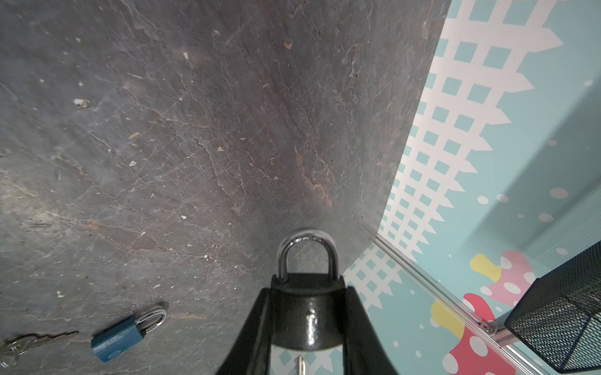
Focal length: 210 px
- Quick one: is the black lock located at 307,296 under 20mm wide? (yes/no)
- No
